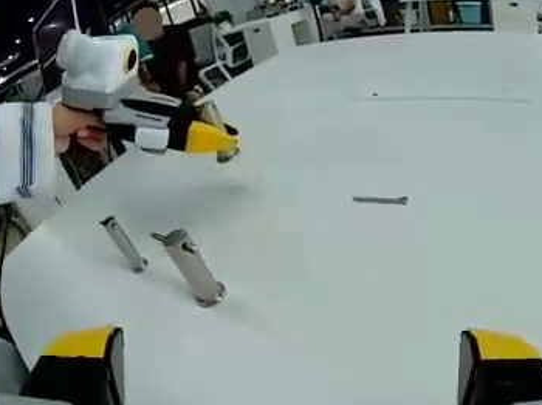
A string stretched from the surface at (373,347) to the surface at (262,277) would measure 10.8cm.
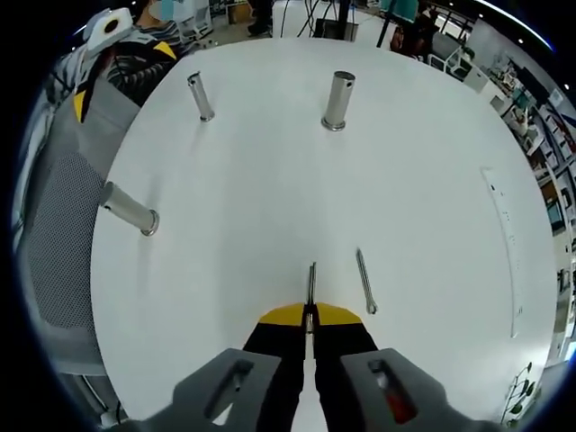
A string stretched from the surface at (211,121) to the surface at (355,201) would measure 18.4cm.
